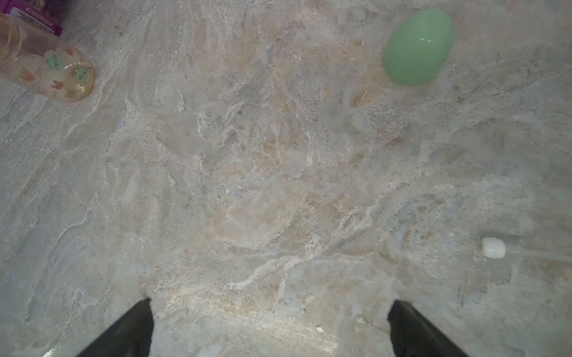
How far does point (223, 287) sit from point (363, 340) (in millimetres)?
159

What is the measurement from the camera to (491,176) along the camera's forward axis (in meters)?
0.256

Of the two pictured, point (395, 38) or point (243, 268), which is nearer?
point (395, 38)

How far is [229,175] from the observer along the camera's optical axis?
29.4 centimetres

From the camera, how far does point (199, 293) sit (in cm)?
28.8

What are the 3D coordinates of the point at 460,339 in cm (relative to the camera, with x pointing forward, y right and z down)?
(25.0, 16.9, 14.6)

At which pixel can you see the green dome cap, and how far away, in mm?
[419,47], 234 mm

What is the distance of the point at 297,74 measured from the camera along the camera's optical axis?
0.957ft

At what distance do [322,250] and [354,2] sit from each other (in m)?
0.268

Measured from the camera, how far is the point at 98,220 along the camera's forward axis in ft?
1.031

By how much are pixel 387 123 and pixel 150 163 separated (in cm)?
28.8

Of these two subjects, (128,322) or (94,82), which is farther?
(94,82)

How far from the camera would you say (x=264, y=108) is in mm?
294

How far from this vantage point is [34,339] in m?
0.315

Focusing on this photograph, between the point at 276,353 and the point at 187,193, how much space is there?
0.197 metres

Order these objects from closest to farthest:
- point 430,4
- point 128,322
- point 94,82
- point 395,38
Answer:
point 128,322
point 395,38
point 430,4
point 94,82

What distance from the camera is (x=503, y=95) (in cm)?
25.9

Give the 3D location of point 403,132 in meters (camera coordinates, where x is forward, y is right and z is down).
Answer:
(0.270, 0.126, -0.047)
